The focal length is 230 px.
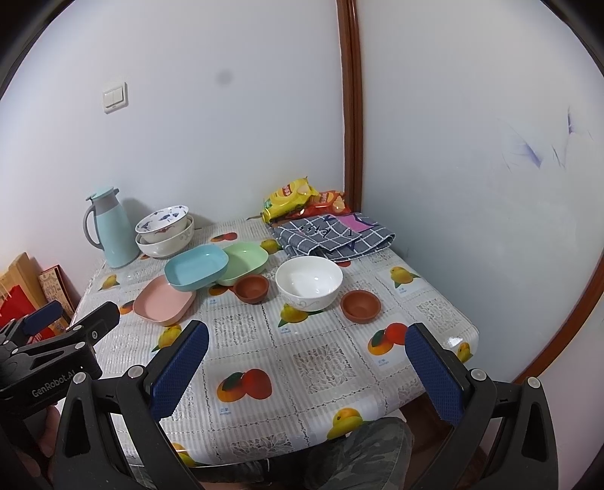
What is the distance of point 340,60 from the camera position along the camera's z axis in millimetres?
614

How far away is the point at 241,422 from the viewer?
246mm

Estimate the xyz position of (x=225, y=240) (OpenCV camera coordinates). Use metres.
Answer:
(-0.237, -0.049, 0.653)

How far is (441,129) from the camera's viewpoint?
17.01 inches

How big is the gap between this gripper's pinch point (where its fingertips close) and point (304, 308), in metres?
0.267

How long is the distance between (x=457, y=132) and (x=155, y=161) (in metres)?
0.848

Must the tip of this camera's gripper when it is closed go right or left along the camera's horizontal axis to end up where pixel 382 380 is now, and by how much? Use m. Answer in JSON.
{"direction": "right", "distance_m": 0.110}

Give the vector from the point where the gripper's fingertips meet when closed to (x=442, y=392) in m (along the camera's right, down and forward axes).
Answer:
(0.051, 0.016, -0.062)

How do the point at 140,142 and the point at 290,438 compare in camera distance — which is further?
the point at 140,142

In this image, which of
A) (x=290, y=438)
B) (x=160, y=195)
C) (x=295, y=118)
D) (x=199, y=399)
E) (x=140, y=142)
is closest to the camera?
(x=290, y=438)

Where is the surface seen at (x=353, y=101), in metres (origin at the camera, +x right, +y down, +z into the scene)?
(0.163, -0.552, 0.679)

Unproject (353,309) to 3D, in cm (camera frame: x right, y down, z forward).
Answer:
(8.5, 9.5, 40.8)

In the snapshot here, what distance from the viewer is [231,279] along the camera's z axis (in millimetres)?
454

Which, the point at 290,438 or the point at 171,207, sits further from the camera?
the point at 171,207

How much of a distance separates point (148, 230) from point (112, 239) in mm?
128

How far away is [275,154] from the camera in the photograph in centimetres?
73.1

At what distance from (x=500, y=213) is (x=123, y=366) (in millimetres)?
793

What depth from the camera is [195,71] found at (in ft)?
1.581

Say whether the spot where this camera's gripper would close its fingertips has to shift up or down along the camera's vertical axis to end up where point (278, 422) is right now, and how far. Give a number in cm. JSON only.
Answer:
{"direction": "down", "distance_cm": 18.2}

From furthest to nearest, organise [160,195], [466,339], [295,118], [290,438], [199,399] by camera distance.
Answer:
[295,118] > [160,195] > [466,339] > [199,399] > [290,438]

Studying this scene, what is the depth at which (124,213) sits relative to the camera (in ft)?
1.785

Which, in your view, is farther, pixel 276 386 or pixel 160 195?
pixel 160 195

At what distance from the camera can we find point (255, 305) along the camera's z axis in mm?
441

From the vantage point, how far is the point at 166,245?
1.776 ft

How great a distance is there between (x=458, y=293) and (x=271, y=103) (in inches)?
31.52

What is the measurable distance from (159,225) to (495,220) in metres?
0.917

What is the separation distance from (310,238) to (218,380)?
1.281 feet
